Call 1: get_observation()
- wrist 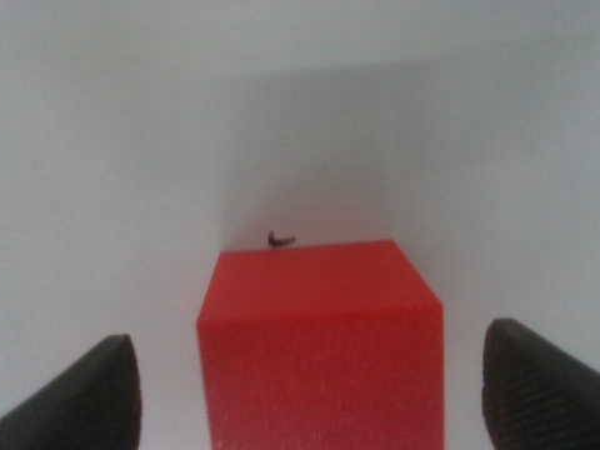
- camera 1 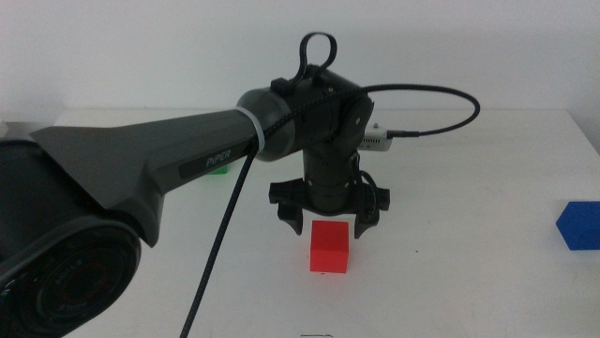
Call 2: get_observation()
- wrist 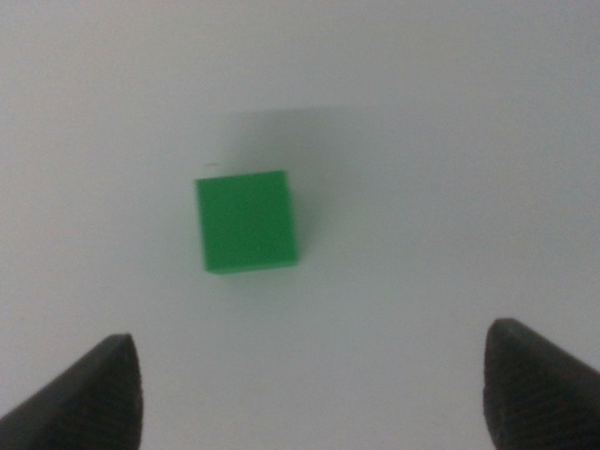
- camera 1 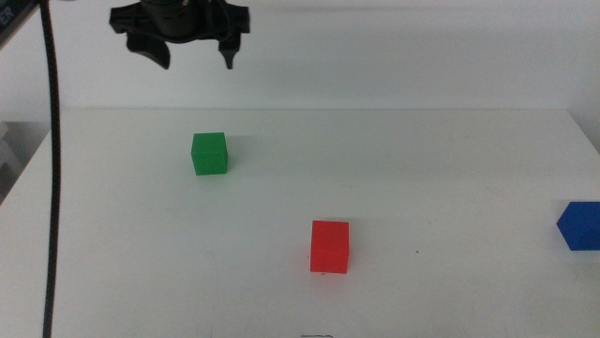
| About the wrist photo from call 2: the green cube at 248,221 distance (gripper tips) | 0.18 m. |
